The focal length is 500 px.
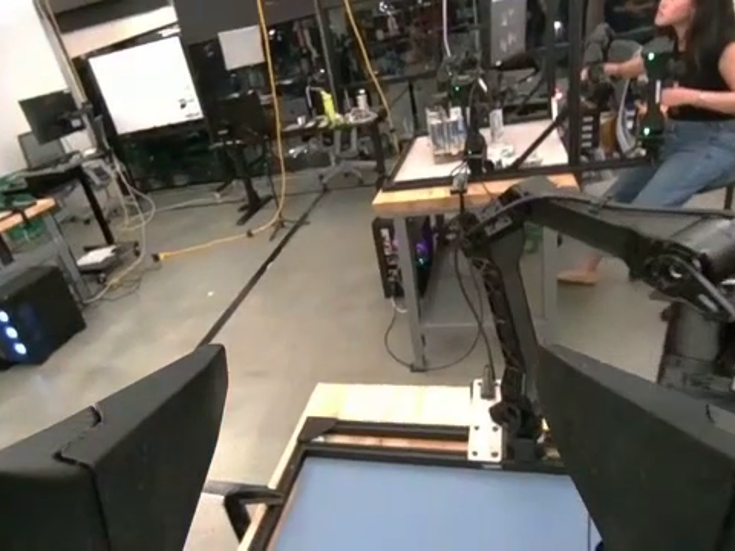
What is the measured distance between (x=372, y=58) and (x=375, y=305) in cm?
240.9

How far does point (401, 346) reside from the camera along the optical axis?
2526mm

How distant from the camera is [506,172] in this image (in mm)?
1962

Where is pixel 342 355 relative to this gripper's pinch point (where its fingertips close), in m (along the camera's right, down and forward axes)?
(-0.137, 0.391, 2.419)

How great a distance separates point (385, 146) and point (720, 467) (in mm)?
4388

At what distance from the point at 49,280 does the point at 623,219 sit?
339.8 cm

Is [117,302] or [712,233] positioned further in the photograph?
[117,302]

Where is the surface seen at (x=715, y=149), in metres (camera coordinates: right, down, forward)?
(1.390, -0.505, 2.064)

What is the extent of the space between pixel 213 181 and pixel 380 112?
2.237 m

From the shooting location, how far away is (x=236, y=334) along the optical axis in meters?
2.884

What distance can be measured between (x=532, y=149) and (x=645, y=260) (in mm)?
1649

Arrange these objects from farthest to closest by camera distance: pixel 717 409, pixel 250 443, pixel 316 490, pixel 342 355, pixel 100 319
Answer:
1. pixel 100 319
2. pixel 342 355
3. pixel 250 443
4. pixel 316 490
5. pixel 717 409

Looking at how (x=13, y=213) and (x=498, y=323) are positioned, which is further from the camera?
(x=13, y=213)

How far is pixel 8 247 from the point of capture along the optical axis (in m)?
3.194

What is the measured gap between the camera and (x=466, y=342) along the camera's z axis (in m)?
2.414

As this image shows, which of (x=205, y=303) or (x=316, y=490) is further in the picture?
(x=205, y=303)

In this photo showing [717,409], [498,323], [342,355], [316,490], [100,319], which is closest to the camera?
[717,409]

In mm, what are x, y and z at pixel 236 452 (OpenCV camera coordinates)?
(-553, 744, 2040)

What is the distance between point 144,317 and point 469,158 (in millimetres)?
2402

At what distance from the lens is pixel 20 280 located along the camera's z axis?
2927 mm

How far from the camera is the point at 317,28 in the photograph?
13.503ft

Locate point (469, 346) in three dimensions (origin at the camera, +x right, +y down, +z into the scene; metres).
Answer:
(0.477, 0.339, 2.387)

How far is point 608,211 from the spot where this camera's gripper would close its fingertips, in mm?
475

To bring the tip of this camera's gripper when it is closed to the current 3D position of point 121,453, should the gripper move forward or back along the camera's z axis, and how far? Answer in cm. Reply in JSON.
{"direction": "back", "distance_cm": 4.7}

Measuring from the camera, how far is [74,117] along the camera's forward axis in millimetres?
3519

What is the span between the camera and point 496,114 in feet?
7.357

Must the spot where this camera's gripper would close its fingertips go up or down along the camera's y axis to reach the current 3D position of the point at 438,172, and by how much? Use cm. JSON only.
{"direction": "up", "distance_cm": 47.0}
